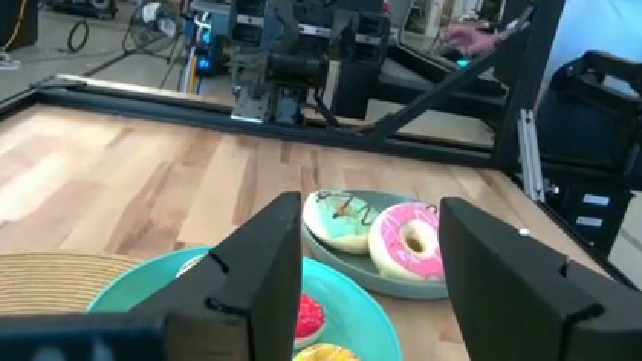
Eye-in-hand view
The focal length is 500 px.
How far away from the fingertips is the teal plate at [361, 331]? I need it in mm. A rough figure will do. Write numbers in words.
two hundred thirty-one millimetres
